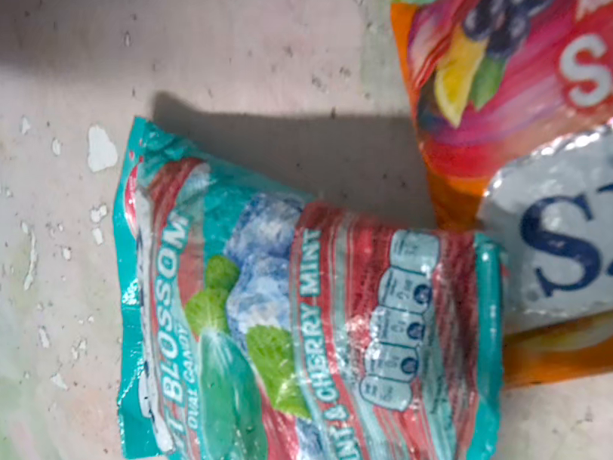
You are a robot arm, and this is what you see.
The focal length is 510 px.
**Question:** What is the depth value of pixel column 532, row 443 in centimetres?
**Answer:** 13.8 centimetres or so.

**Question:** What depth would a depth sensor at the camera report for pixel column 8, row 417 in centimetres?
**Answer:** Looks like 35.9 centimetres.

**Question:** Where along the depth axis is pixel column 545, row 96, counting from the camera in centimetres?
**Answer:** About 9.1 centimetres.

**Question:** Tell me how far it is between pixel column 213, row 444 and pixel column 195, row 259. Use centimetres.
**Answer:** 5.8 centimetres

